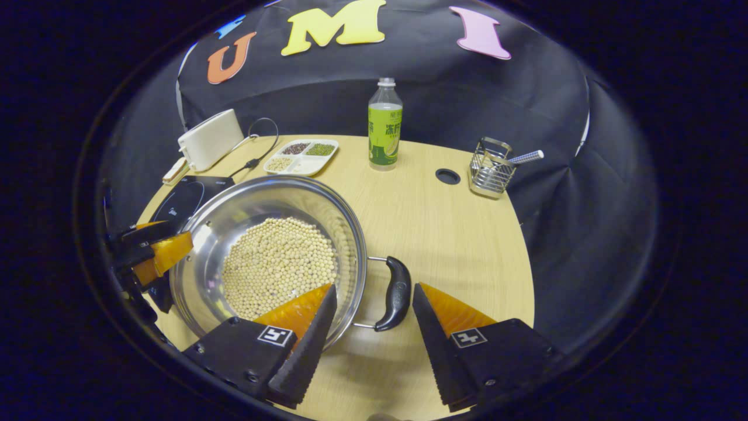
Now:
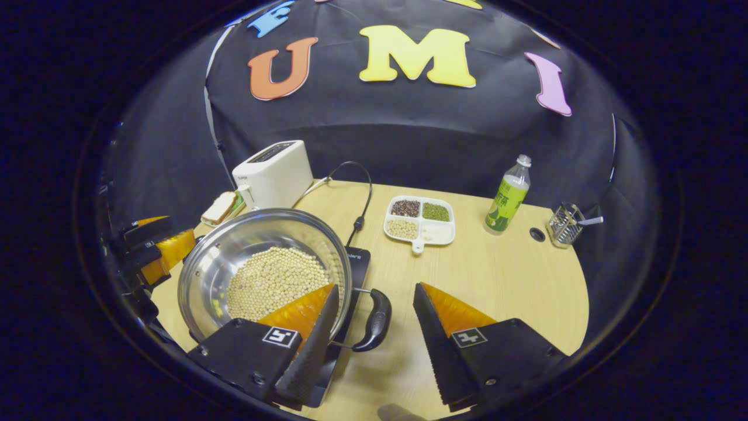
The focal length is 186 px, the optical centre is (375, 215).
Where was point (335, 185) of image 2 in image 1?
[258, 140]
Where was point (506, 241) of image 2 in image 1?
[396, 178]
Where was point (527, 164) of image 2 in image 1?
[390, 83]
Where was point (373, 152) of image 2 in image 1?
[293, 111]
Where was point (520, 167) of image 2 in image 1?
[383, 89]
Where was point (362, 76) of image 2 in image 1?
[283, 52]
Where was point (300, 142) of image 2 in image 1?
[230, 110]
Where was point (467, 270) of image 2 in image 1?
hidden
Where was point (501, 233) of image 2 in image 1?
[387, 168]
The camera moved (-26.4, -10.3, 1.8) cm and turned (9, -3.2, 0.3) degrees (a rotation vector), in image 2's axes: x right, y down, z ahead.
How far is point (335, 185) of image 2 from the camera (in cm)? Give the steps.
Same point in image 1: (258, 140)
Lens distortion: too large to triangulate
Depth ≈ 56.4 cm
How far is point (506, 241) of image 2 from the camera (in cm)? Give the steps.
Same point in image 1: (396, 178)
Lens distortion: too large to triangulate
Depth ≈ 37.0 cm
